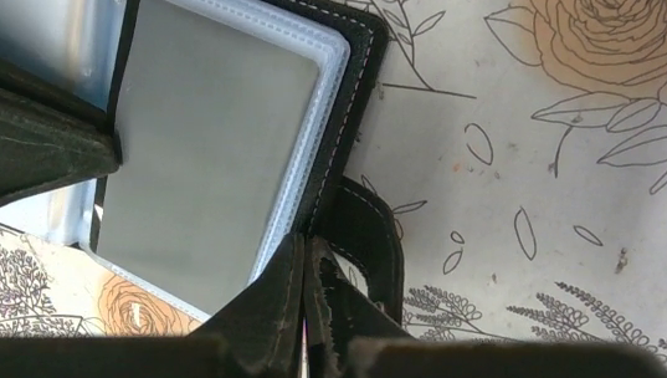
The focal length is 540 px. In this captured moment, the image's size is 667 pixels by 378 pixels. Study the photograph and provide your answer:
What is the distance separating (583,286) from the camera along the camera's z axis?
0.433 ft

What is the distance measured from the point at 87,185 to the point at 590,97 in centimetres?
14.1

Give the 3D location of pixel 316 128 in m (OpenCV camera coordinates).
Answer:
(-0.005, -0.015, 0.136)

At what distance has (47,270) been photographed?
0.653 ft

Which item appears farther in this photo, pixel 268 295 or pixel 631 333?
pixel 631 333

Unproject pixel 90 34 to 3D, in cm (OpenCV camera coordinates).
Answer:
(-6.7, -4.3, 14.4)

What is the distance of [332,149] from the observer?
0.454ft

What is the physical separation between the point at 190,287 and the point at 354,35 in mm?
89

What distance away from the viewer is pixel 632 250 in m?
0.13

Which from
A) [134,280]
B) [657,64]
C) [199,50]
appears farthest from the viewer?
[134,280]

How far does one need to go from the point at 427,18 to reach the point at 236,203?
2.73 inches

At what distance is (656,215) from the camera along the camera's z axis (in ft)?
0.40

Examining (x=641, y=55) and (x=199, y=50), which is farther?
(x=199, y=50)

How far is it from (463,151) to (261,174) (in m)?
0.05

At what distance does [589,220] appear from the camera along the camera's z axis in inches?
5.03

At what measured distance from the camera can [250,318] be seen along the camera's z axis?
0.288 ft

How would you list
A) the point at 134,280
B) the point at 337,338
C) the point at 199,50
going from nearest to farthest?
the point at 337,338 → the point at 199,50 → the point at 134,280

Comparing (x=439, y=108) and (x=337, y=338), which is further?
(x=439, y=108)

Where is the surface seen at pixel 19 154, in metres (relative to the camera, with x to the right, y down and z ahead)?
(-0.082, -0.009, 0.136)

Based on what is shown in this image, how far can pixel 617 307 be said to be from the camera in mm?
131

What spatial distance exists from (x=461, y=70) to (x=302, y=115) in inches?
1.58

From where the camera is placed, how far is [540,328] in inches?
5.45
